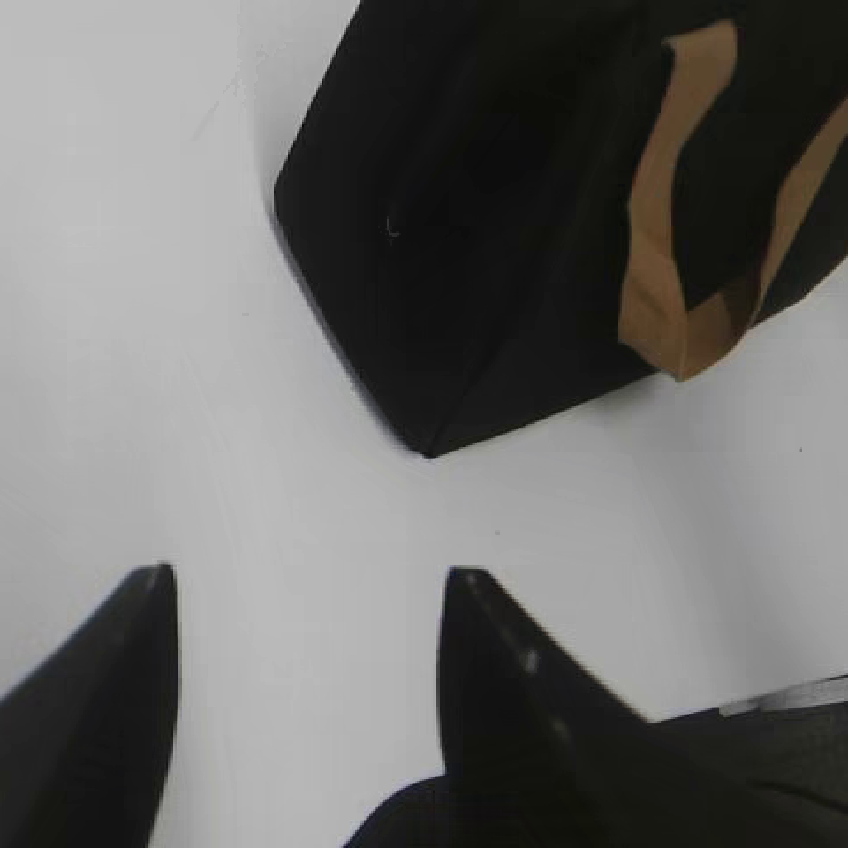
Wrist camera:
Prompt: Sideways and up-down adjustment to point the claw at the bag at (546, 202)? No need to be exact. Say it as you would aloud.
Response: Right by sixty-eight millimetres and up by thirty-eight millimetres

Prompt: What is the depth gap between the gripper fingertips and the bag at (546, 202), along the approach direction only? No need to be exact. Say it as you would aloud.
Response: One hundred fifty-two millimetres

